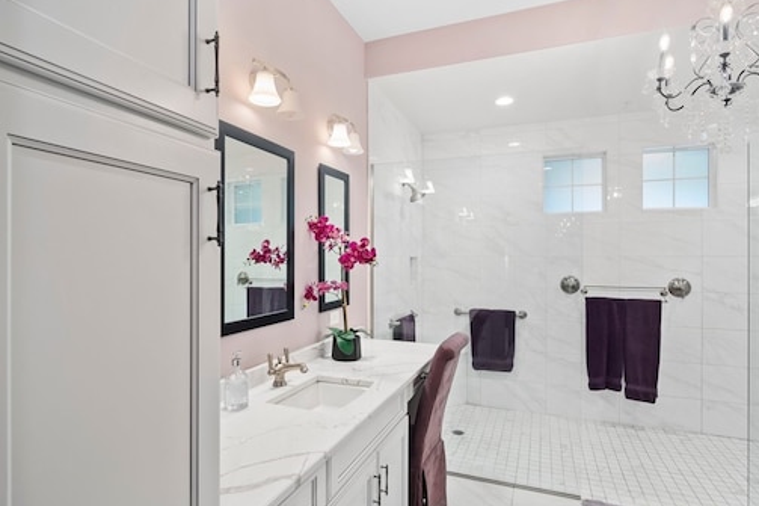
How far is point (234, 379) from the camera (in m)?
1.475
